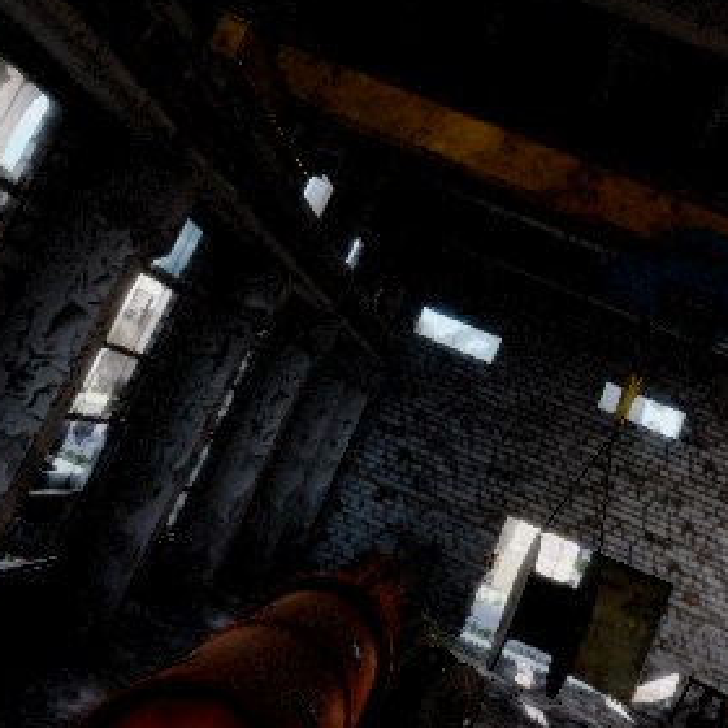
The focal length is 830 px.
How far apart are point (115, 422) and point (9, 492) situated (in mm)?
3616

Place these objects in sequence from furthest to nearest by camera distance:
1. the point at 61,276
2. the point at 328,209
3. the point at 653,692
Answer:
the point at 653,692 > the point at 328,209 > the point at 61,276

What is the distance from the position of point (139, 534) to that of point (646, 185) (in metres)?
8.87

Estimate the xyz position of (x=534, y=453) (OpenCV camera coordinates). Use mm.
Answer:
(5445, 2798, 25869)

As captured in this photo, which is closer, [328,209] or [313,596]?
[313,596]

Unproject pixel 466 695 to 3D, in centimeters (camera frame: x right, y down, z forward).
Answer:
(192, 589, 1514)

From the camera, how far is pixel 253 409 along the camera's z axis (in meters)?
17.7

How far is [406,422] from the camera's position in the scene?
26.6 m

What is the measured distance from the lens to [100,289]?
29.4 ft

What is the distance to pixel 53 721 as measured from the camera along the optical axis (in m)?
11.3

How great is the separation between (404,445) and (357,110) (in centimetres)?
1718

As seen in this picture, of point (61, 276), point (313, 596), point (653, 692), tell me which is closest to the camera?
point (61, 276)

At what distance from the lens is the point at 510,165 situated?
998 cm

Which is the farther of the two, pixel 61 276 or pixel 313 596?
pixel 313 596

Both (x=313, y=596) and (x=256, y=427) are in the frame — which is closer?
(x=313, y=596)

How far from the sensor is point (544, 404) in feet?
85.3

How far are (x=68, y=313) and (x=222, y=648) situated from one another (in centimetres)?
377

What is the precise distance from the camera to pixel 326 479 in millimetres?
26316

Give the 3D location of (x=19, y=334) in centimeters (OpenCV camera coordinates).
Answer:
(-335, -33, 902)

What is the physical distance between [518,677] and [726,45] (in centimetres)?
1956

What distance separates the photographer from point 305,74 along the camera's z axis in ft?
34.5

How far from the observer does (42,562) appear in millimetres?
12258

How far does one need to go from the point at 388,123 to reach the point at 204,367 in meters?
5.12
